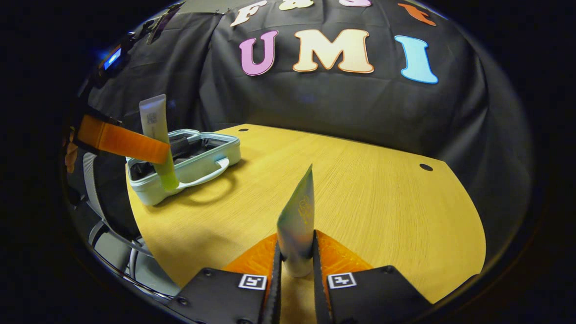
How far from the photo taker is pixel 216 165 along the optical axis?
392 mm

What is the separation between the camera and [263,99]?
794 mm

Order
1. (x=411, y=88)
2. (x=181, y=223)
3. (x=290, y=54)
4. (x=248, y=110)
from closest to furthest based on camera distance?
(x=181, y=223) → (x=411, y=88) → (x=290, y=54) → (x=248, y=110)

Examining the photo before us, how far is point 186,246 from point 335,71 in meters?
0.815

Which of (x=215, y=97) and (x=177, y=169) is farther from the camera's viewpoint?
(x=215, y=97)

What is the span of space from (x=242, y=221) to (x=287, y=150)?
14.18 inches

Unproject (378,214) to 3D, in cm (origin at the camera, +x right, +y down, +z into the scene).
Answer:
(17.7, 11.7, 25.8)

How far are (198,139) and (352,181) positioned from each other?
0.539 meters

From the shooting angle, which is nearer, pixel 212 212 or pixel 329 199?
pixel 212 212

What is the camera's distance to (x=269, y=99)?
78.0 centimetres

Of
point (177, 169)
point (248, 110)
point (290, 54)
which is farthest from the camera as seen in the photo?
point (248, 110)

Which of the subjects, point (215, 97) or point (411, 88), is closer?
point (411, 88)

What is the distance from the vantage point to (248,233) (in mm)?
234

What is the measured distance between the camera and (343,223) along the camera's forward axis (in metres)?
0.246

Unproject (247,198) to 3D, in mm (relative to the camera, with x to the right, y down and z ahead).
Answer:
(-87, 88, 324)

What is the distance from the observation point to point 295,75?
65.6 cm

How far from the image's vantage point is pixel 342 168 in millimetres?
436

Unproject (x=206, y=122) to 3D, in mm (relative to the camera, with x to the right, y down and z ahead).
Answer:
(-631, -341, 1061)

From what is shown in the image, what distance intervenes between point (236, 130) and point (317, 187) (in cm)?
64.3

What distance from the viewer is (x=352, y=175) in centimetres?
40.0

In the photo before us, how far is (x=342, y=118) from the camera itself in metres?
0.653

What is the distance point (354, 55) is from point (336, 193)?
0.655 meters

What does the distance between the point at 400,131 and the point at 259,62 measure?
816 millimetres
